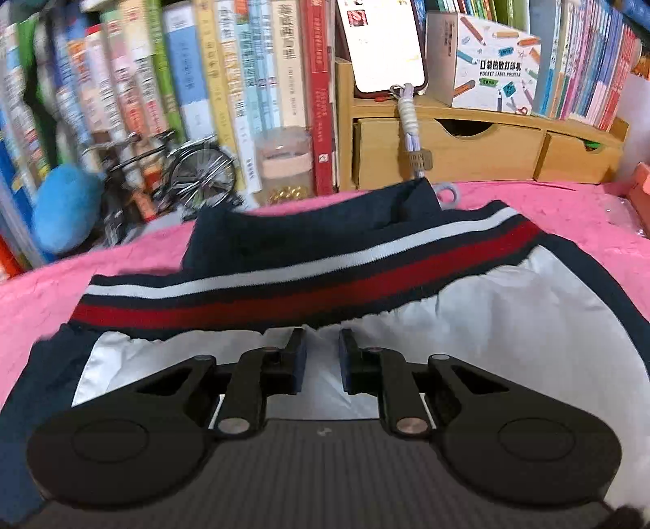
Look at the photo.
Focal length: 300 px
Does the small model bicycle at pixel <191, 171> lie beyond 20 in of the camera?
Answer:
no
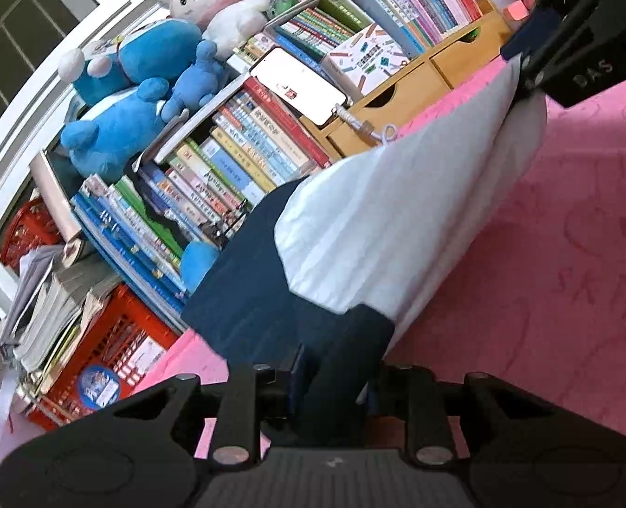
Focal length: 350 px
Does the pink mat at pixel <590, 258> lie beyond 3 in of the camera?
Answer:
yes
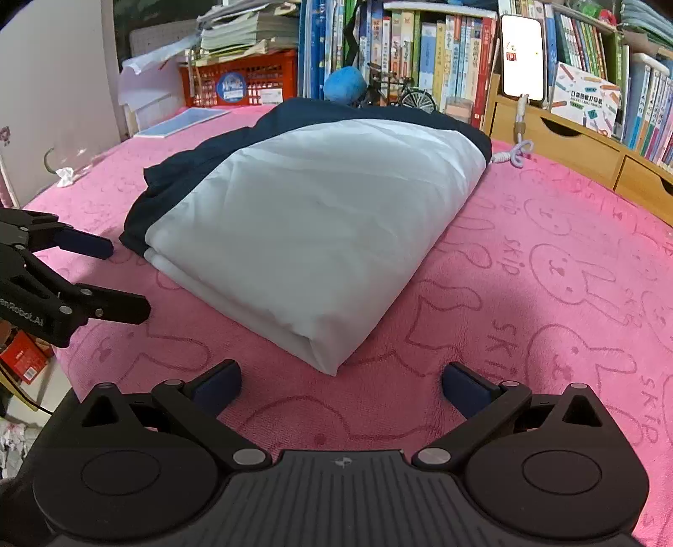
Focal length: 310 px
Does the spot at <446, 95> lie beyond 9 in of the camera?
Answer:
yes
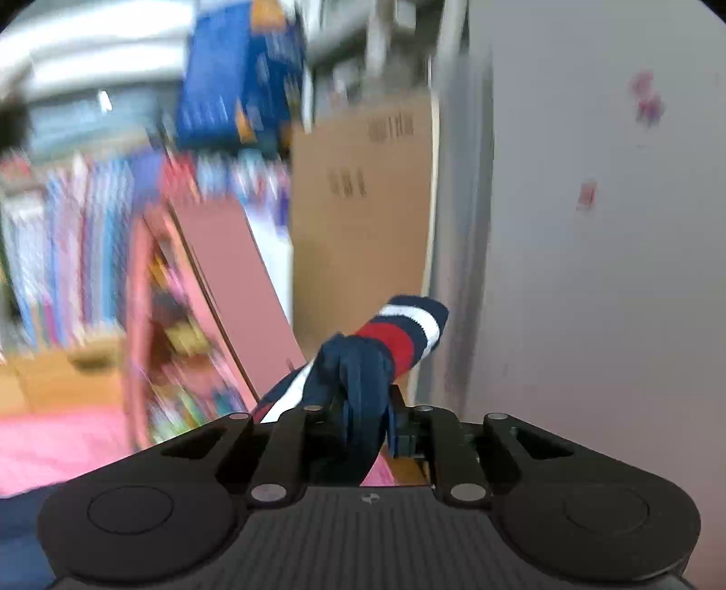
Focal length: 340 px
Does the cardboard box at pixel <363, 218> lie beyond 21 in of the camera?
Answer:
no
